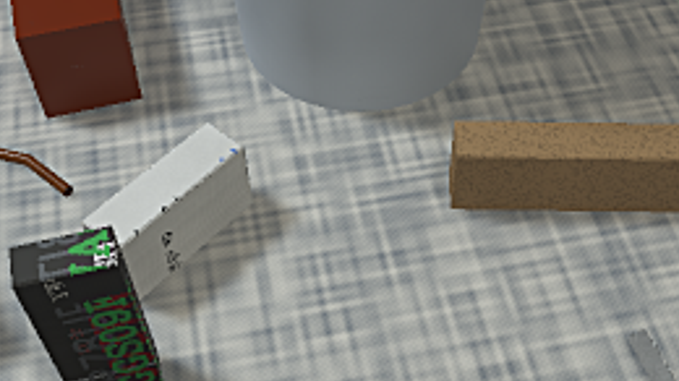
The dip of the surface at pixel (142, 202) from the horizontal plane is 0 deg.
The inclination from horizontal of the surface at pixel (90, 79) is 90 deg.
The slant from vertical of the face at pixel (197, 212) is 0 deg.
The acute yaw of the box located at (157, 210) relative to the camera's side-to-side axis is 49 deg.
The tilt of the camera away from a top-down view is 38 deg.
